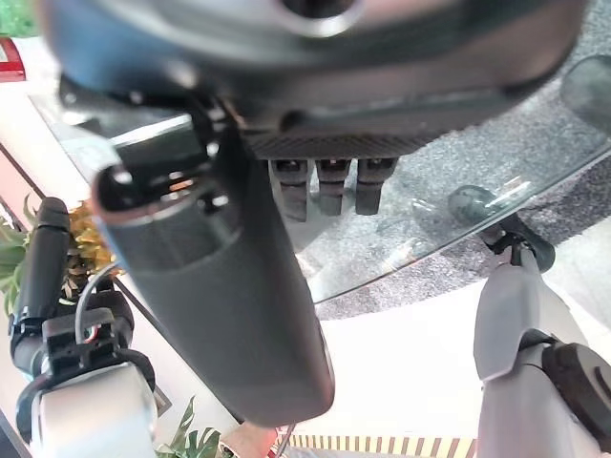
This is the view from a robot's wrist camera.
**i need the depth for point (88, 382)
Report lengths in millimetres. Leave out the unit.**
164

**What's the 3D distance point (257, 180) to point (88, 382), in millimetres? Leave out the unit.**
178

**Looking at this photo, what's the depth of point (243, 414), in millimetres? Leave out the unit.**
82

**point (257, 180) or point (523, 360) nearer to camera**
point (257, 180)

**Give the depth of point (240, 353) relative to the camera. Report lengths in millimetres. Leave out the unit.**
68

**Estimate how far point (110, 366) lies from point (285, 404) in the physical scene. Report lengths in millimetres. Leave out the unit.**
151

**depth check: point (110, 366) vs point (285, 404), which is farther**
point (110, 366)

